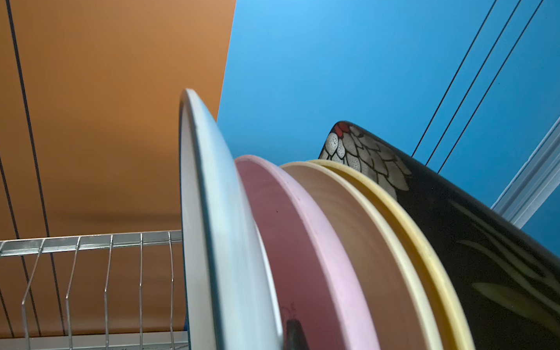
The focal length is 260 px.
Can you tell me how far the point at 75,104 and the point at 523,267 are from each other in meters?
0.39

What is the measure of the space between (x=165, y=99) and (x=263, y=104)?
0.387 feet

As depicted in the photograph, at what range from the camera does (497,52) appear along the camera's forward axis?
39.1 centimetres

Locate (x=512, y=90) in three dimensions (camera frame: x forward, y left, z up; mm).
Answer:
(428, -364, 124)

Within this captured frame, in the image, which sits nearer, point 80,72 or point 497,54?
point 80,72

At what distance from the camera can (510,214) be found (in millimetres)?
535

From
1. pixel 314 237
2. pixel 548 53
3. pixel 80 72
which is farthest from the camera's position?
pixel 548 53

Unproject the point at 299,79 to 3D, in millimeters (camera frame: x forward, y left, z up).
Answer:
(339, -24, 113)

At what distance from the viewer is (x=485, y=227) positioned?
0.418ft

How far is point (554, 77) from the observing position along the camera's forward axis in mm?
435

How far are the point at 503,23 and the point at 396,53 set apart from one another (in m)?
0.16

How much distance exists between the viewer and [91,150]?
318 millimetres

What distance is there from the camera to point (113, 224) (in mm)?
372

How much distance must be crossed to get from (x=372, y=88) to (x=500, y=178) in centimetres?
35.4

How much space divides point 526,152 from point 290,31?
49.8 centimetres

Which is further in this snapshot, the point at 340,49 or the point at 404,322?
the point at 340,49

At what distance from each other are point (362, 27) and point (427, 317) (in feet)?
1.06

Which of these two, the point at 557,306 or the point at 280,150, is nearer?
the point at 557,306

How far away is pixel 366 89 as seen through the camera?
14.50 inches

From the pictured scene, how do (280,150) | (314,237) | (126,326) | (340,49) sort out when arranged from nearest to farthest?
(314,237) → (340,49) → (280,150) → (126,326)

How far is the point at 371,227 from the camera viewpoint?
111 mm

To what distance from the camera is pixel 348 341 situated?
0.07 m

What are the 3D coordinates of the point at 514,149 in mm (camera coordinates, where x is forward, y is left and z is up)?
(492, -425, 43)
